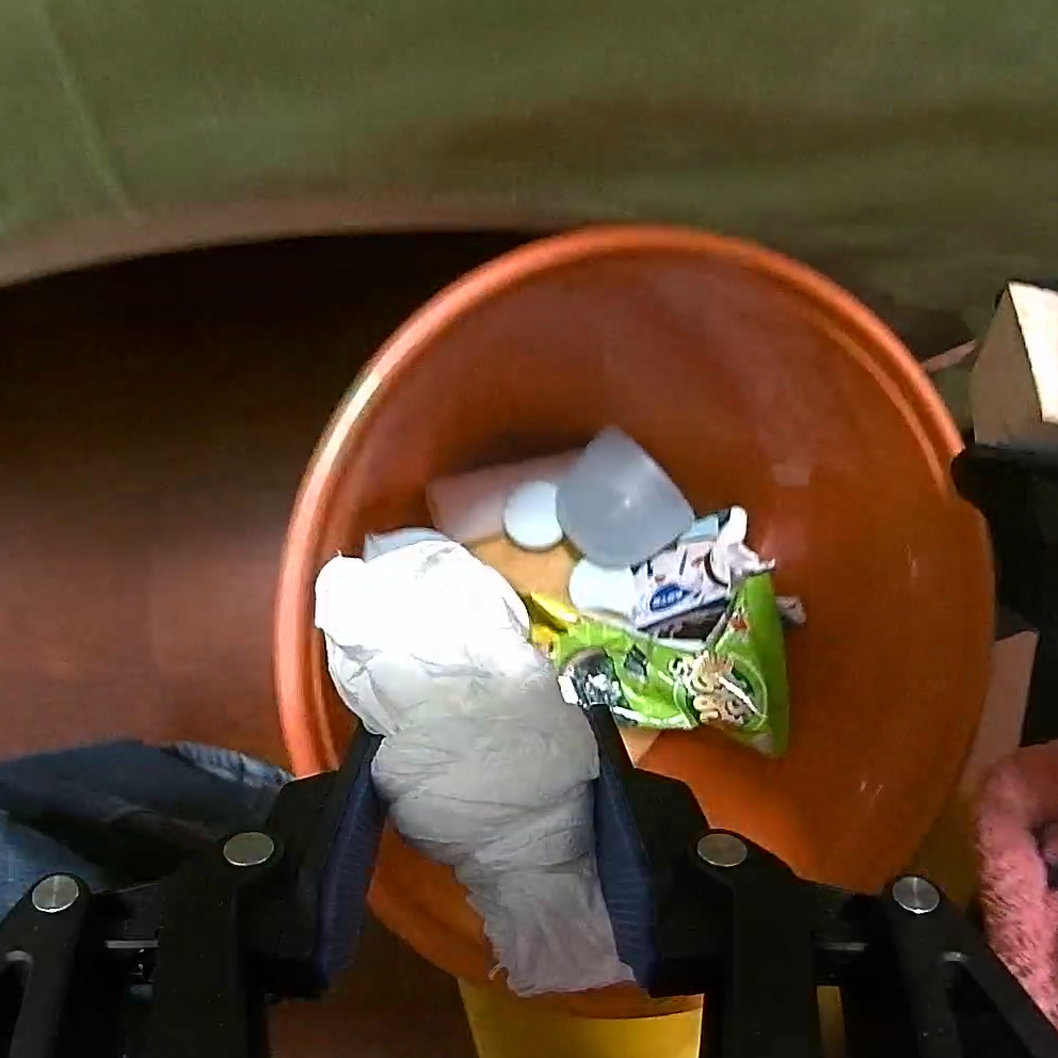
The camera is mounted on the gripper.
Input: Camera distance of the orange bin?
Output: 233 mm
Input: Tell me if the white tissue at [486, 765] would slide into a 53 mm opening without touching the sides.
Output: yes
